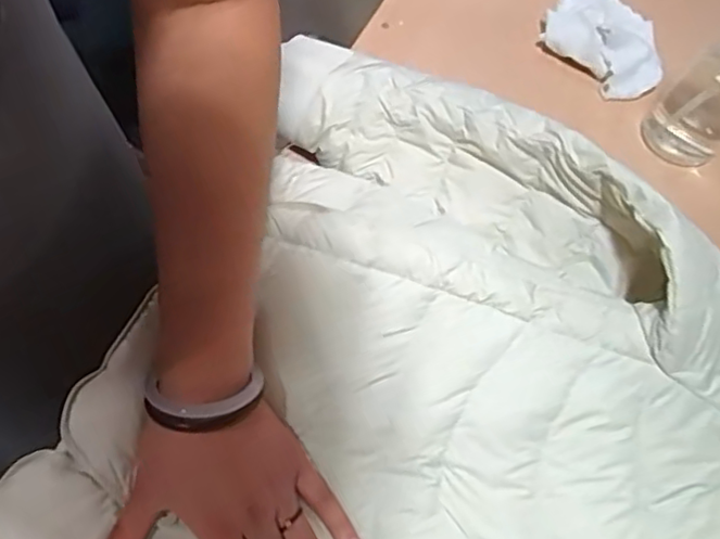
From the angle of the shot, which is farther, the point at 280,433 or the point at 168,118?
the point at 280,433

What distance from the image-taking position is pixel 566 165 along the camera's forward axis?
0.486m

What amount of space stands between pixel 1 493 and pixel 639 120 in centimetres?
59.4

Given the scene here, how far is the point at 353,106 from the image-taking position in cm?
51.9

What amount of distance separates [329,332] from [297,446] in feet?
0.245

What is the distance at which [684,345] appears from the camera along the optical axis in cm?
43.7

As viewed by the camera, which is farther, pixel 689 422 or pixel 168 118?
pixel 689 422

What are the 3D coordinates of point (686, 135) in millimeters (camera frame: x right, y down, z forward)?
(284, -122, 629)

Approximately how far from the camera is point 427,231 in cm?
46.9

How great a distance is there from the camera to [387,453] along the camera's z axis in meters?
0.436

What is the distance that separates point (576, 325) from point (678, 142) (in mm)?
269

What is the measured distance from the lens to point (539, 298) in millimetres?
455

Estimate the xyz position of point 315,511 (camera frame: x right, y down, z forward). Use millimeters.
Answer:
(-30, 147, 428)

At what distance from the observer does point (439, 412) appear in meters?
0.442

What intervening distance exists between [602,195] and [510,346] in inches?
4.94

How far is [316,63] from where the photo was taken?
0.547 m

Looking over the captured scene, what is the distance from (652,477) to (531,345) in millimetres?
100

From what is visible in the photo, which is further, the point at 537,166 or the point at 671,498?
the point at 537,166

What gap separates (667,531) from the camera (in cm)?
44.0

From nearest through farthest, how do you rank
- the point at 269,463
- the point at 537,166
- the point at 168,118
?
the point at 168,118 → the point at 269,463 → the point at 537,166

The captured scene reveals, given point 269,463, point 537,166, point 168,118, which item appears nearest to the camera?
point 168,118

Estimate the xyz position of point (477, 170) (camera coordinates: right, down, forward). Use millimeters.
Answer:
(87, -77, 521)

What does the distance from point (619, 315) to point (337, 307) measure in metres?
0.178
